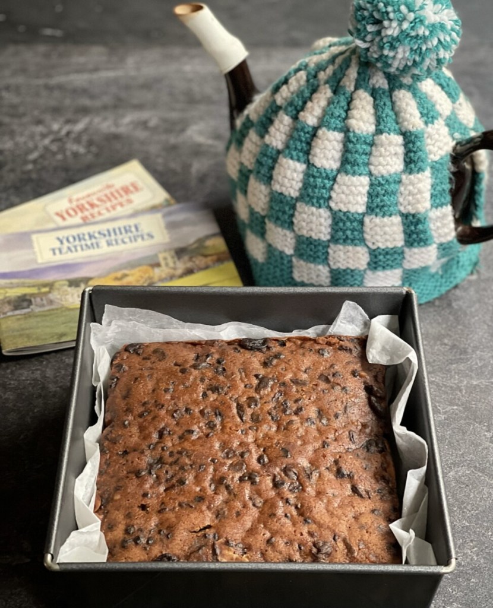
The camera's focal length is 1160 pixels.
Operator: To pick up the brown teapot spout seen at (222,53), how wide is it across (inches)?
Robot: 1.0
